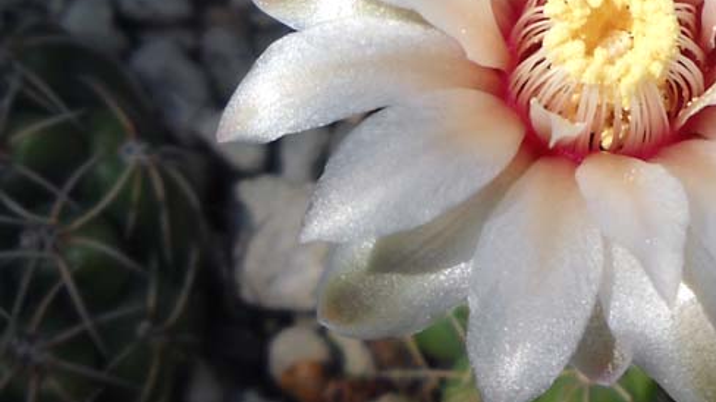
depth to the gray pebble near (275, 245) = 18 cm
